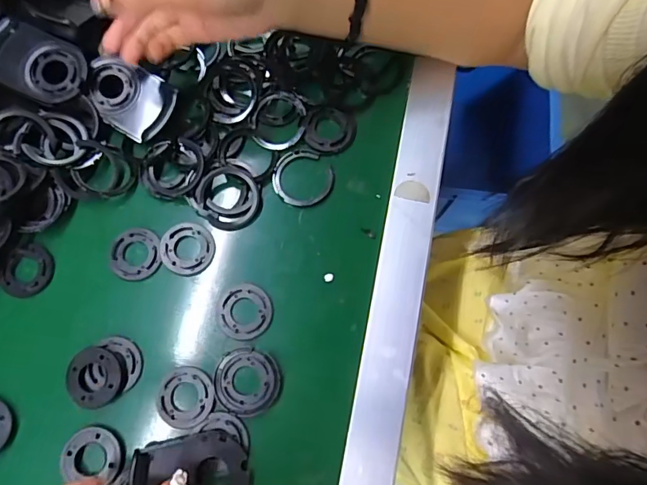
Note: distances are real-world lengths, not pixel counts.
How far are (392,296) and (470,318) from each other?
207 millimetres

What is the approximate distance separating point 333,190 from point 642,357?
24.4 cm

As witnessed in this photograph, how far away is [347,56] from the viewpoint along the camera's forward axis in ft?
1.35

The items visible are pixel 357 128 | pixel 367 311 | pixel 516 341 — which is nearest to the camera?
pixel 367 311

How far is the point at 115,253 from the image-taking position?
1.195ft

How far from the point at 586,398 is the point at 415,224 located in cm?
21.7

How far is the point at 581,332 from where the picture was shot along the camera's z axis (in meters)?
0.42

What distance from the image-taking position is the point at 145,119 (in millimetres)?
383

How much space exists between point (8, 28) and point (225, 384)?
1.135ft

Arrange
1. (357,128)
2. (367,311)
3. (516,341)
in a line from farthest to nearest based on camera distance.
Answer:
(516,341) > (357,128) > (367,311)

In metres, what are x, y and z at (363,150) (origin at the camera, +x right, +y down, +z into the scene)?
(0.034, -0.081, 0.398)

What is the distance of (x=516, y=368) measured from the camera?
17.26 inches

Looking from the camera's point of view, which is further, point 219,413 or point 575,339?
point 575,339

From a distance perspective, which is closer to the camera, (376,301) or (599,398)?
(376,301)

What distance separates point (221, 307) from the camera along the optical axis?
1.168 ft

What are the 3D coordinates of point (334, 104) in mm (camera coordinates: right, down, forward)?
(9, -123, 401)

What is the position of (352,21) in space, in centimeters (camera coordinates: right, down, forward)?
(2.2, -16.6, 34.0)

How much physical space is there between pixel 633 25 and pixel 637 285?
170mm

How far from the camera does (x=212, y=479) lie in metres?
0.32

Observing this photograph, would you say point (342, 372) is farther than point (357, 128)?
No

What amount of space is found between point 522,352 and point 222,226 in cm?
31.0

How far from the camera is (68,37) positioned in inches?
14.61

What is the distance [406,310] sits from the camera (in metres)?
0.36
